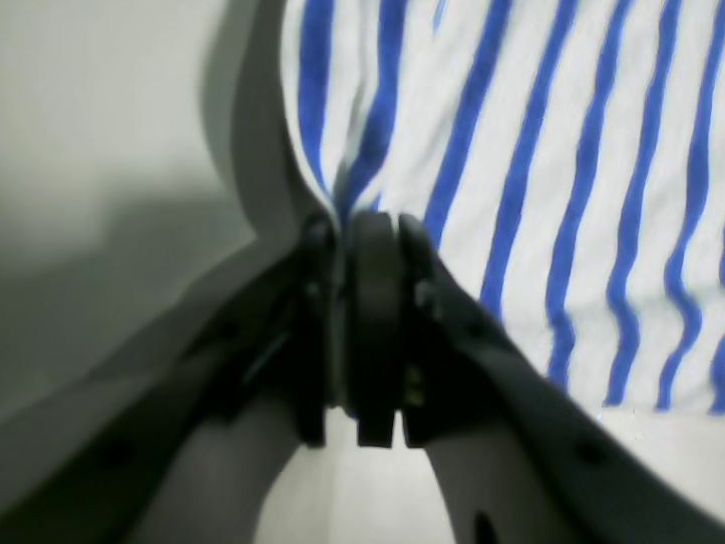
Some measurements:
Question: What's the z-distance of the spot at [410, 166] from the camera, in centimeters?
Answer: I'd estimate 12.7 cm.

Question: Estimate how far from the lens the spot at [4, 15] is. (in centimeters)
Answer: It's 10.8 cm away.

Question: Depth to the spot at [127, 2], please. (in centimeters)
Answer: 11.6 cm or so.

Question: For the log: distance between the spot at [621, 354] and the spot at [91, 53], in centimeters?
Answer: Just about 15.8 cm.

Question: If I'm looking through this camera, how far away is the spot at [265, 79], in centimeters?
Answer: About 12.9 cm from the camera.

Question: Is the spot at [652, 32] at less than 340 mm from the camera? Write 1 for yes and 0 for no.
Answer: 1

